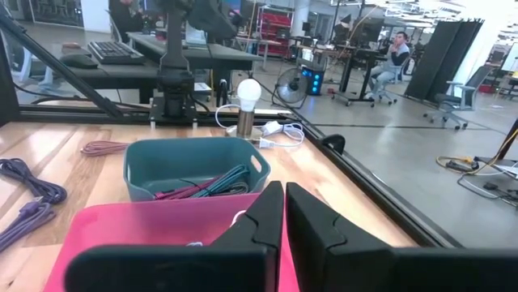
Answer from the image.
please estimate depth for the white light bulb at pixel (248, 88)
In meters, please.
Its depth is about 0.615 meters.

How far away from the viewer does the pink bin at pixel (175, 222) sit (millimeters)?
The camera is 326 millimeters from the pink bin at pixel (175, 222).

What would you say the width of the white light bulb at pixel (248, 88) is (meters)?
My estimate is 0.054 meters.

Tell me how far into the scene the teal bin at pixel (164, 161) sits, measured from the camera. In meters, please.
Roughly 0.455 meters from the viewpoint.

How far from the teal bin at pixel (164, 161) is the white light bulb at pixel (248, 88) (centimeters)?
Roughly 26.6 centimeters.

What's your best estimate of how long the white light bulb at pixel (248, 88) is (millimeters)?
Around 76 millimeters, longest side.

